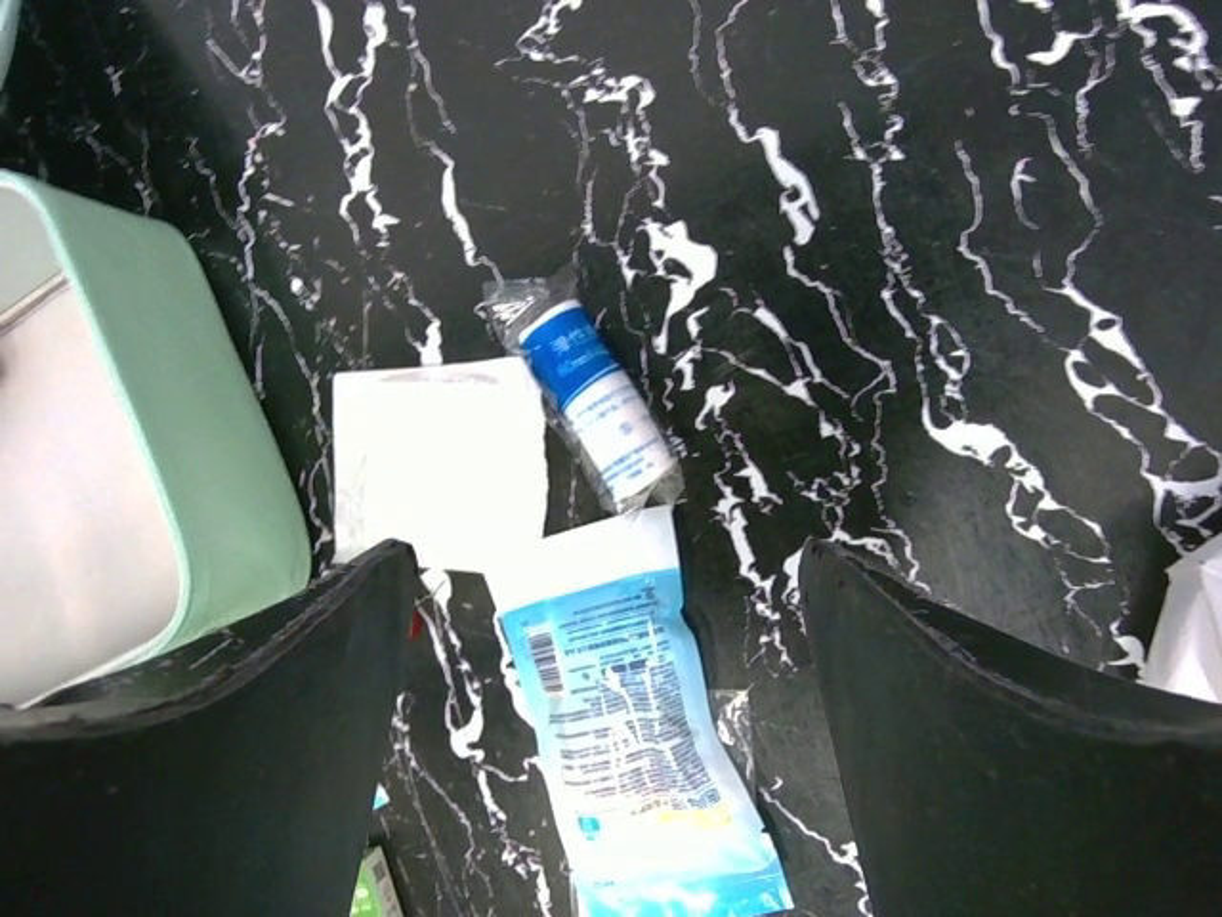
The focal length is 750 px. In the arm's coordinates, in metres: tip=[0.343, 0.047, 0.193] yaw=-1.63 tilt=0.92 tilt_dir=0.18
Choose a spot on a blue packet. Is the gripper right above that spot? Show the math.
Blue packet: at (659, 826)
Going straight down, the gripper lands at: (739, 517)
Offset right in the image ≈ -0.032 m
Offset up in the image ≈ -0.130 m
Image right, in the arm's axes = (cos(yaw), sin(yaw)) = (cos(-1.63), sin(-1.63)) = (-0.059, -0.998)
Image up, in the arm's axes = (-sin(yaw), cos(yaw)) = (0.998, -0.059)
Move = offset right × image right + offset up × image up = -0.032 × (-0.059, -0.998) + (-0.130) × (0.998, -0.059) = (-0.128, 0.040) m
New position = tip + move = (0.343, 0.047) + (-0.128, 0.040) = (0.215, 0.087) m
Length of the move = √((-0.128)² + 0.040²) = 0.134 m
Lined up (within 0.02 m)? 0.134 ≥ 0.02, so no
